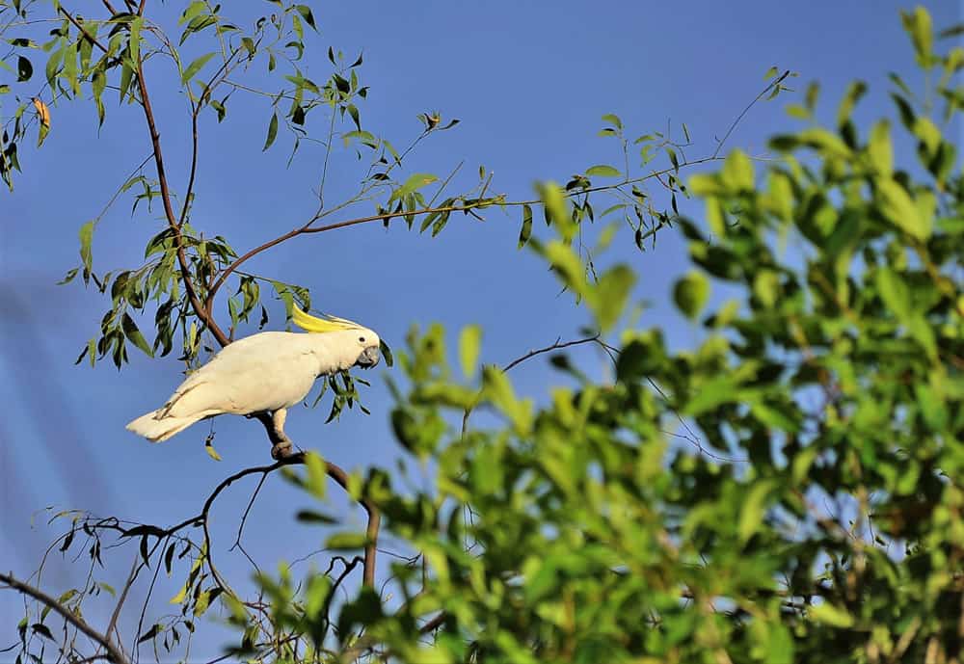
> I'd like to know the distance between the white cockatoo seen at x=264, y=376 and the slender stem seen at x=172, y=215. I need it in meters. Just the number.
0.32
> From the camera's point of view, is the white cockatoo seen at x=264, y=376 or the point at x=701, y=486 farther away?
white cockatoo seen at x=264, y=376
> Could you estimate how far the tree branch seen at x=427, y=210 is from the camera? I need it in meters. Just the number.
2.67
